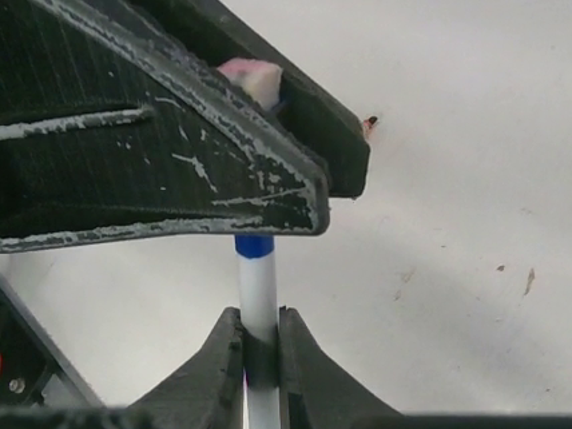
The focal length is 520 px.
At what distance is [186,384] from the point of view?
87 millimetres

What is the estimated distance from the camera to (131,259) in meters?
0.43

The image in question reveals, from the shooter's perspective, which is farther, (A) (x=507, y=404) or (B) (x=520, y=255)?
(B) (x=520, y=255)

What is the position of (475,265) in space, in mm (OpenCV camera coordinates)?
(108, 29, 300)

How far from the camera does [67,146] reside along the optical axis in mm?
97

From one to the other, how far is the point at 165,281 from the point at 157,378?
76mm

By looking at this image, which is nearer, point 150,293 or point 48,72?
point 48,72

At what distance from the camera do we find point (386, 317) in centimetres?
31.2

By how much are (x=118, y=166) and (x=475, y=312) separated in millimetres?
245

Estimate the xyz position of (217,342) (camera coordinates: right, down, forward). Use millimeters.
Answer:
(-15, 28, 110)

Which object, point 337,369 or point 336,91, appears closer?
point 337,369

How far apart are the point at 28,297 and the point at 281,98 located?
463 millimetres

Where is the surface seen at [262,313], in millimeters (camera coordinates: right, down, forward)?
(-5, 23, 118)

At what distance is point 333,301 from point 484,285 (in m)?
0.09

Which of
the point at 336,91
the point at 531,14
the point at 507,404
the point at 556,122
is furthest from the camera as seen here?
the point at 336,91

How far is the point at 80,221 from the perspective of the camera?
0.10m

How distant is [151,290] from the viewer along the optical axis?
41.0cm

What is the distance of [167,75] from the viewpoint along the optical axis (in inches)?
3.30

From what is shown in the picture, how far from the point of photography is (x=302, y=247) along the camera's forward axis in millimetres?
359

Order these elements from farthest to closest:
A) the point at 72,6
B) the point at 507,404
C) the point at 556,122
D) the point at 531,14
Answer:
the point at 531,14, the point at 556,122, the point at 507,404, the point at 72,6

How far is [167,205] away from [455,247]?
24.6 centimetres

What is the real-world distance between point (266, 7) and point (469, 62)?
202 millimetres

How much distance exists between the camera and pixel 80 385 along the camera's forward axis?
40.8 centimetres
